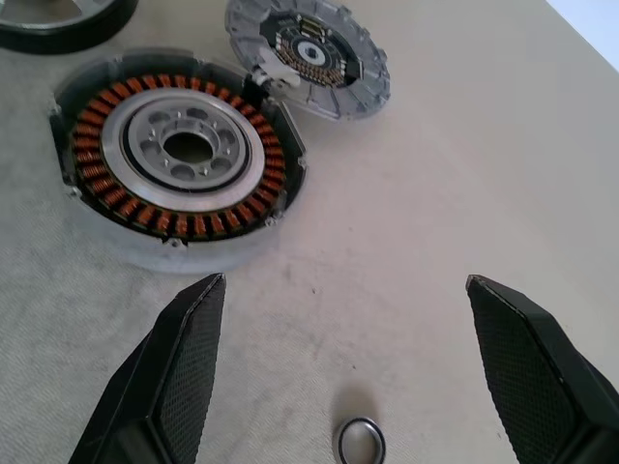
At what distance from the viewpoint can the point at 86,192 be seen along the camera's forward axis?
0.431 ft

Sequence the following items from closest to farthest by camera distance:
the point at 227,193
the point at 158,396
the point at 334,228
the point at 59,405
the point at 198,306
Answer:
the point at 158,396
the point at 198,306
the point at 59,405
the point at 227,193
the point at 334,228

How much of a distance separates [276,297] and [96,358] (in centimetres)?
6.9

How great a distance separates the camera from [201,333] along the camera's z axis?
0.270 ft

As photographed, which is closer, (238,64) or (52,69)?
(52,69)

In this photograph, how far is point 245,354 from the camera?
0.145 m

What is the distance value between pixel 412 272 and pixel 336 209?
0.050m

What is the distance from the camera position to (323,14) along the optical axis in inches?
8.47

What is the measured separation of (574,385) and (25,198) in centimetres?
17.3

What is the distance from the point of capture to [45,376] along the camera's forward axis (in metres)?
0.118

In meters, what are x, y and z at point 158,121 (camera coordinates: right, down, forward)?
(-0.058, -0.043, 0.150)

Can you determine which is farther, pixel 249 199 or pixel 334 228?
pixel 334 228

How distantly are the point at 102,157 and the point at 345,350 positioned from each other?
12.1cm

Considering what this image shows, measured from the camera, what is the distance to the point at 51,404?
0.115m

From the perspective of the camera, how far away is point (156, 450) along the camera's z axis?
61mm

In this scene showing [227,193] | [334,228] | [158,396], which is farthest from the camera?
[334,228]

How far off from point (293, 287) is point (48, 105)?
132mm

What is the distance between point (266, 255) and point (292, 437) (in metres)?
0.072

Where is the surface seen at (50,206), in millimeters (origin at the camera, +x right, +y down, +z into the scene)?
(-96, -9, 144)

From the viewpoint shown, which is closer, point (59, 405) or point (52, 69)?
point (59, 405)

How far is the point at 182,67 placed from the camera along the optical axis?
0.174 meters

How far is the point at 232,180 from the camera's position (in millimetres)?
153

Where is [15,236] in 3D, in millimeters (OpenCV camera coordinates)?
(-102, 2, 134)
